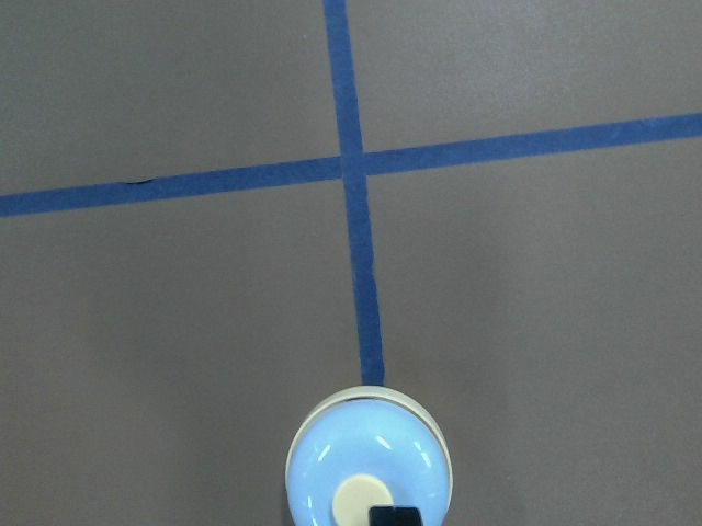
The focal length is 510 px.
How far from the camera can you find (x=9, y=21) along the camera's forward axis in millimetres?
231

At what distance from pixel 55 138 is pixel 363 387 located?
0.176 m

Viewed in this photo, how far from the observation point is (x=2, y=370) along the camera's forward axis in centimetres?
22.4

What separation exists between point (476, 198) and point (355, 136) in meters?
0.058

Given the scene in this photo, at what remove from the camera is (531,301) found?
0.689 ft

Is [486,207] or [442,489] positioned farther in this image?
[486,207]

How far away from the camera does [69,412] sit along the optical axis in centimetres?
22.2

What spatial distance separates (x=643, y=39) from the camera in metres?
0.209

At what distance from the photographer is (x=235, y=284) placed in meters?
0.220

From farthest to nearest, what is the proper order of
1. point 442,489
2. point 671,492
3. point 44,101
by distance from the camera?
point 44,101 > point 671,492 > point 442,489

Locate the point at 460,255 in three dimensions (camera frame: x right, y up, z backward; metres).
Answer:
(0.046, 0.002, -0.213)

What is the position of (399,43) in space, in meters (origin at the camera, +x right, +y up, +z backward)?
(0.021, 0.094, -0.217)

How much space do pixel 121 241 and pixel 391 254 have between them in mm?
119

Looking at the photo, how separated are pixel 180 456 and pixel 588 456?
0.171 m

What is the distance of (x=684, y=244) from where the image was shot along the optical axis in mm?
206

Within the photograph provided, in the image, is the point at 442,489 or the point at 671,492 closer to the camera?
the point at 442,489

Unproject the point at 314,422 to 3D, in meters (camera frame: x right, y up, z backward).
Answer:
(-0.013, -0.058, -0.181)

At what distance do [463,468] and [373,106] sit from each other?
6.17 inches

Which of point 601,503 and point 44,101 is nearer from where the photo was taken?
point 601,503

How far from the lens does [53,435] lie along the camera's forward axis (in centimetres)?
22.2

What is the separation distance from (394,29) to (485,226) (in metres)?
0.094

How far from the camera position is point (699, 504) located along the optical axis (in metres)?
0.204

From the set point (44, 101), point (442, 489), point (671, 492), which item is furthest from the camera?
point (44, 101)
